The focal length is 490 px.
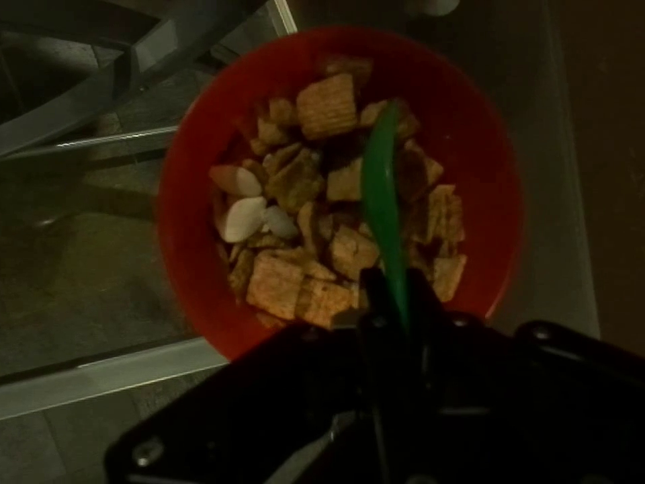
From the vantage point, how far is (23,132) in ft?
2.230

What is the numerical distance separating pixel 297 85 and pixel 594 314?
15.8 centimetres

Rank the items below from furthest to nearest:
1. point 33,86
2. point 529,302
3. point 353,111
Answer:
1. point 33,86
2. point 529,302
3. point 353,111

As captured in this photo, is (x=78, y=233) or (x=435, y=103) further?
(x=78, y=233)

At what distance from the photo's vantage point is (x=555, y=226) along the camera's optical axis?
21.2cm

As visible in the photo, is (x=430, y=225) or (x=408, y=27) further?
(x=408, y=27)

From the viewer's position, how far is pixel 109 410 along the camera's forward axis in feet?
3.141

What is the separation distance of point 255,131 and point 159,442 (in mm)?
113

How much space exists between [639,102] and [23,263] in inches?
37.72

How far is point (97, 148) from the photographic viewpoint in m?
0.898

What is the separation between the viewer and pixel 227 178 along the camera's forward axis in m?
0.169

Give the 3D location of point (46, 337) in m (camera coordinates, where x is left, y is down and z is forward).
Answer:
(0.519, 0.180, 0.907)

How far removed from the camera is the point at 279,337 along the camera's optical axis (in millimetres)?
120

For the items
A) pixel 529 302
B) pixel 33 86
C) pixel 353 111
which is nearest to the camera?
pixel 353 111

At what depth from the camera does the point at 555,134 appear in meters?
0.209

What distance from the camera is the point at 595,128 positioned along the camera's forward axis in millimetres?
268

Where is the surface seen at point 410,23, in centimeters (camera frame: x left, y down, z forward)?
(-3.9, -9.7, 22.2)

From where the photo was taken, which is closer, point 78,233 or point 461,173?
point 461,173

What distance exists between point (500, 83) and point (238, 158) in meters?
0.118

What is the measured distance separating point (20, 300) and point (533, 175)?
949 mm

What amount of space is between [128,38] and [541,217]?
1.436 feet

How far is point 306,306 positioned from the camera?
6.97 inches

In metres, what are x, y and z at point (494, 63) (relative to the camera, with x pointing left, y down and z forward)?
(-0.073, -0.076, 0.213)
